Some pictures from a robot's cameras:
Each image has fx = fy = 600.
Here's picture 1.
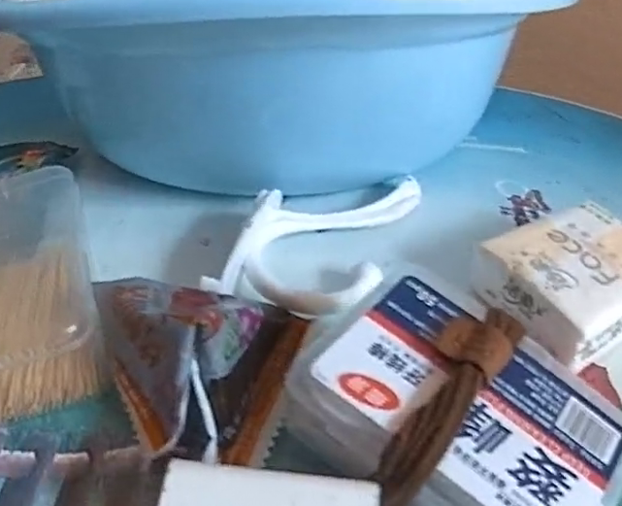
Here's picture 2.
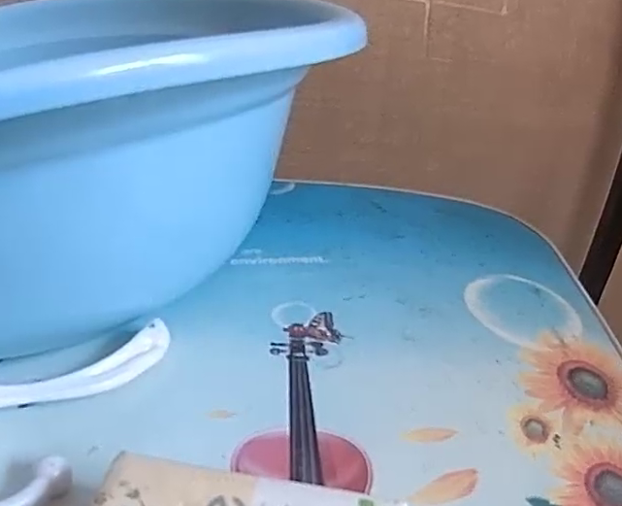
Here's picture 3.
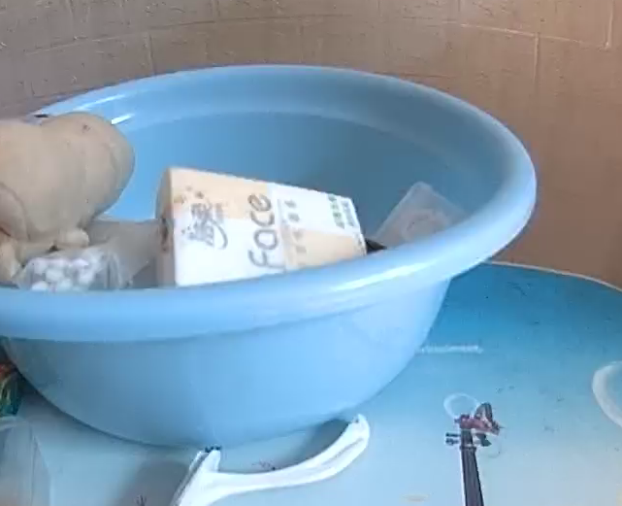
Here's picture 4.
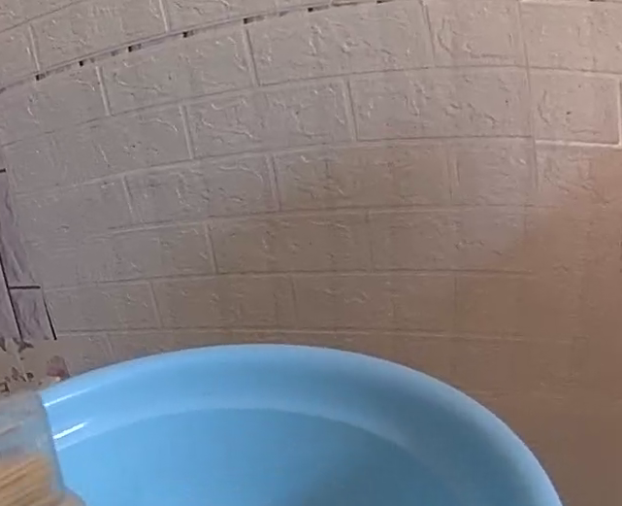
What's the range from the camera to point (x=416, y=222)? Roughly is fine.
About 66 centimetres from the camera.
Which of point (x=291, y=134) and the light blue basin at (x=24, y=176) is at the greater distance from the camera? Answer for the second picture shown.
Point (x=291, y=134) is the farther one.
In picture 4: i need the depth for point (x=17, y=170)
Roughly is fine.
78 centimetres from the camera.
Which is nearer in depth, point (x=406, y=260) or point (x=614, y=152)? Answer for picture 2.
That would be point (x=406, y=260).
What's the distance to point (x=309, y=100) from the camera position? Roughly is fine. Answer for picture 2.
Maybe 74 centimetres.
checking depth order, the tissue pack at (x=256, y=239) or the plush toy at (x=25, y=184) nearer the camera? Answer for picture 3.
The plush toy is closer.
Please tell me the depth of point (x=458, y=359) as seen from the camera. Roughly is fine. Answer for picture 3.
Its depth is about 26 centimetres.
